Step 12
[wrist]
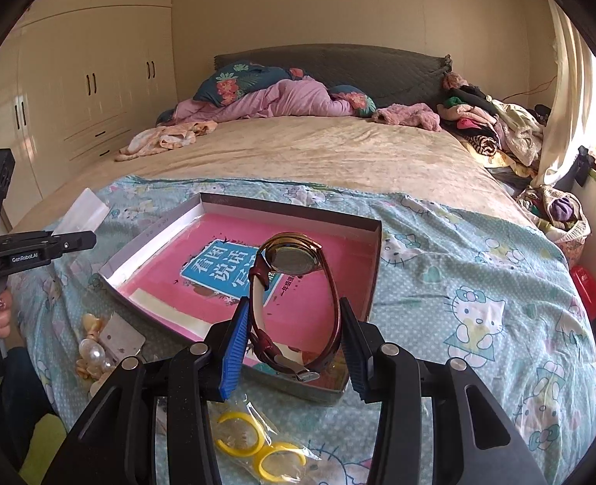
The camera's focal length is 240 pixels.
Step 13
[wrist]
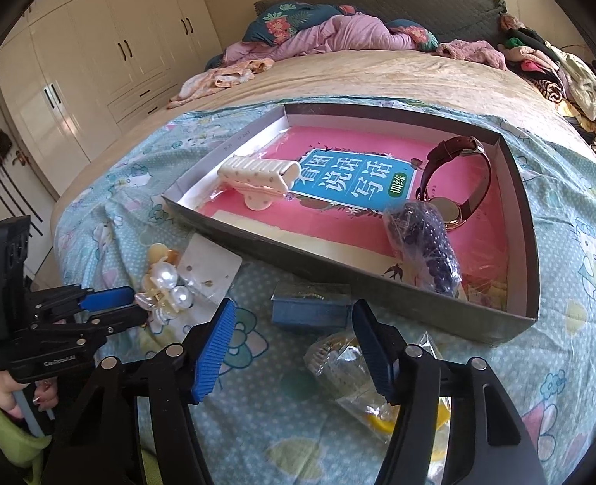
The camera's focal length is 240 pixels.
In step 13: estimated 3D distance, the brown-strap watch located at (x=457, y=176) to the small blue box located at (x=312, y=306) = 193 millimeters
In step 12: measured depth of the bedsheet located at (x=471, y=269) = 249 millimeters
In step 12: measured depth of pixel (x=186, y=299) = 241 millimeters
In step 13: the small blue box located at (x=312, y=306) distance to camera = 123 millimeters
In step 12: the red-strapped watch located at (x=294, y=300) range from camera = 241 millimeters
